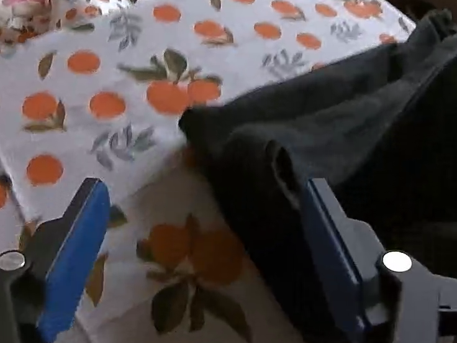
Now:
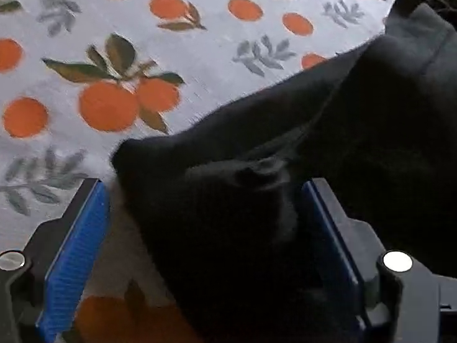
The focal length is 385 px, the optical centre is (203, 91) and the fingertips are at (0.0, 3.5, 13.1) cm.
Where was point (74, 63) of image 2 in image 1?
[141, 68]
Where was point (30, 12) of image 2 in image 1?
[102, 32]
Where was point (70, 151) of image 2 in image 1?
[142, 127]
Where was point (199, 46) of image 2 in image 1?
[233, 57]
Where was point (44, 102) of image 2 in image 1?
[121, 95]
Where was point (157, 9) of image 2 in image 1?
[200, 30]
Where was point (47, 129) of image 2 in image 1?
[125, 112]
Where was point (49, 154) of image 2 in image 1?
[127, 129]
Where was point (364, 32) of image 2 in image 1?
[363, 45]
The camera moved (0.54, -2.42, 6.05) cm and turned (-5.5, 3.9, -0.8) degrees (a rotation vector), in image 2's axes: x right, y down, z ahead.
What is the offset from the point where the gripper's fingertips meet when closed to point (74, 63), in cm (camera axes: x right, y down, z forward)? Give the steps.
Same point in image 1: (141, 68)
Lens distortion: too large to triangulate
Depth by eye ≈ 16.9 cm
Right of the camera ≈ -5.9 cm
Down from the camera ≈ -1.3 cm
From the fingertips = (right, down, depth) - fingertips = (-5.9, -1.3, 16.9) - (0.0, 3.5, 13.1) = (-5.9, -4.8, 3.8) cm
Between the fingers? no
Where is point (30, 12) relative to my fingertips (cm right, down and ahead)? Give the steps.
Same point in image 1: (102, 32)
Lens distortion: too large to triangulate
Depth by eye ≈ 18.2 cm
Right of the camera ≈ -8.9 cm
Down from the camera ≈ -4.1 cm
From the fingertips = (right, down, depth) - fingertips = (-8.9, -4.1, 18.2) - (0.0, 3.5, 13.1) = (-8.9, -7.6, 5.1) cm
Between the fingers? no
